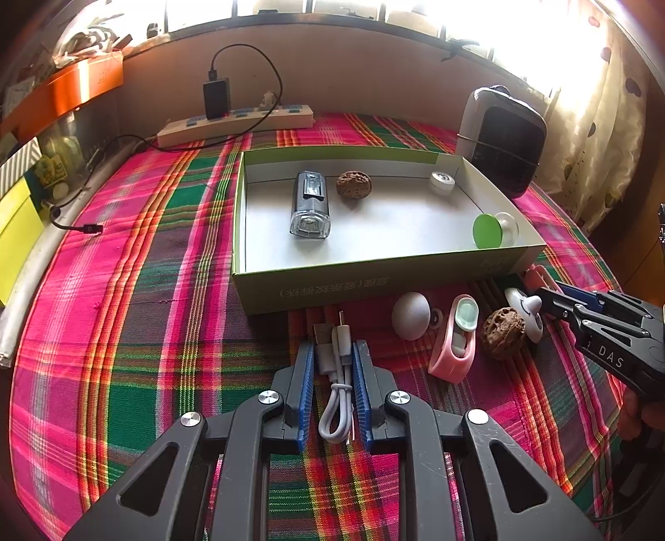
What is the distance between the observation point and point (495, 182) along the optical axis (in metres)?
0.25

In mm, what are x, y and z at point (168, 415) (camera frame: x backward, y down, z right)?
(-97, 67, -84)

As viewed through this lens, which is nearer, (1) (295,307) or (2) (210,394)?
(2) (210,394)

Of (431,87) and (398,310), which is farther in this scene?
(431,87)

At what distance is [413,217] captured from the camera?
211mm

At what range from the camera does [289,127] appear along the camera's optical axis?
340 millimetres

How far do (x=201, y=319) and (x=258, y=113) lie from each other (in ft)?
1.14

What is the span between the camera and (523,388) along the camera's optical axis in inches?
4.75

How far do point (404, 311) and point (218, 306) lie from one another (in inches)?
4.14

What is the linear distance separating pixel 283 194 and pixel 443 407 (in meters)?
0.20

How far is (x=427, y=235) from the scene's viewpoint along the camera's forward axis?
198 millimetres

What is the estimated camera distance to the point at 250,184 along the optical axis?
219 mm

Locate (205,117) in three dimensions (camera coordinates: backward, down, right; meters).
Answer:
(-0.325, -0.278, -0.213)

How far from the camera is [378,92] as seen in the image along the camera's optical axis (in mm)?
409

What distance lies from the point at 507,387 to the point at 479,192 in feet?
0.67

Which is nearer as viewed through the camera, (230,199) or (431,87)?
(230,199)

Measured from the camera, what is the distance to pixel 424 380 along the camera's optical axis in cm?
12.5

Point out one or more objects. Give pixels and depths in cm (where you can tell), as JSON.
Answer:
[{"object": "pink holder", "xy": [455, 341], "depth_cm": 12.0}, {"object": "coiled white USB cable", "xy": [336, 387]}, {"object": "grey ball", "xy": [410, 310], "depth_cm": 12.5}, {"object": "white cap", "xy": [443, 182], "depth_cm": 22.6}, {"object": "walnut", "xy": [353, 184], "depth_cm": 20.0}, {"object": "bike light", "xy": [310, 206], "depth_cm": 17.0}]
